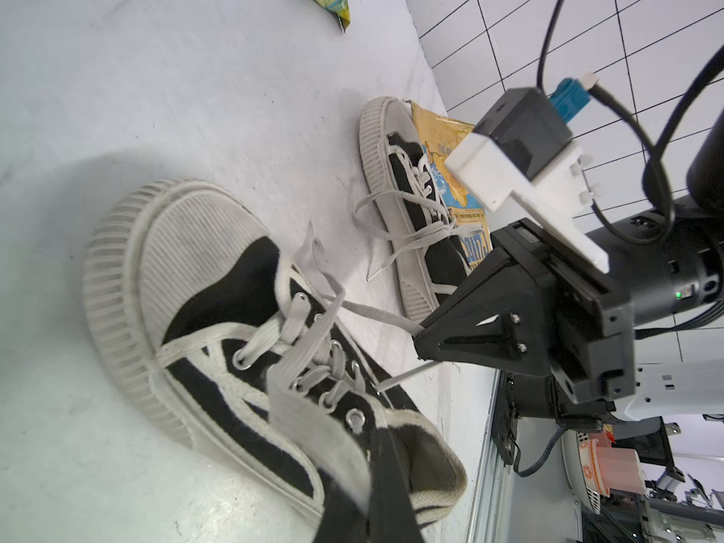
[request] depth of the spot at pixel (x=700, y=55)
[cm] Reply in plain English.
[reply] Depth: 42.8 cm.
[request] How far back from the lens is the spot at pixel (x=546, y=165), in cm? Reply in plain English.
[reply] That's 13.3 cm.
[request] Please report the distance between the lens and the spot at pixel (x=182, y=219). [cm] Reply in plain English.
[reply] That's 12.3 cm.
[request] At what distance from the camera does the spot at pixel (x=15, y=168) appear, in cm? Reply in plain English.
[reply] It's roughly 11.6 cm from the lens.
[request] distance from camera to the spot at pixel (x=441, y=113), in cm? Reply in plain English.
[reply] The spot at pixel (x=441, y=113) sits about 51.9 cm away.
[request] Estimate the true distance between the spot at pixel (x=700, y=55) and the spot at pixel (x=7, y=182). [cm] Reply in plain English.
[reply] My estimate is 71.7 cm.
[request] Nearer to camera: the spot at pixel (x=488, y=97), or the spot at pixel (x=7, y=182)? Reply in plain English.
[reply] That would be the spot at pixel (x=7, y=182).
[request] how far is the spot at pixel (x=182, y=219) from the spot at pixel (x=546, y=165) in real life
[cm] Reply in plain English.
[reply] approx 15.5 cm
